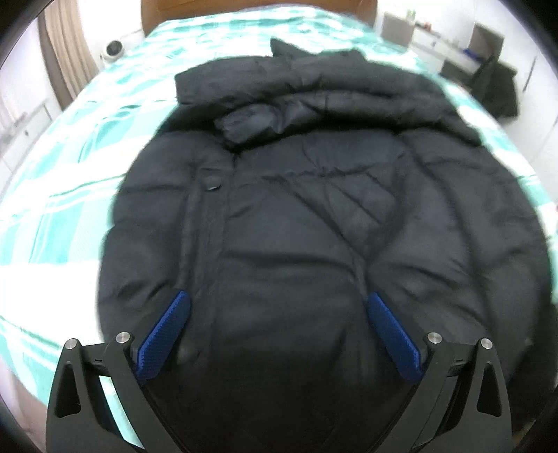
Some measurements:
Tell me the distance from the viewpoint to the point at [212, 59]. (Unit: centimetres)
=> 40 cm
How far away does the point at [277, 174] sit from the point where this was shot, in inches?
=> 6 in
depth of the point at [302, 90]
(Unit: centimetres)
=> 17 cm
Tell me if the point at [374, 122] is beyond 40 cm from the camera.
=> No
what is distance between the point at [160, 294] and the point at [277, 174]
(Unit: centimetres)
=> 12 cm
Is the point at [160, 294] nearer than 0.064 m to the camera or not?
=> No
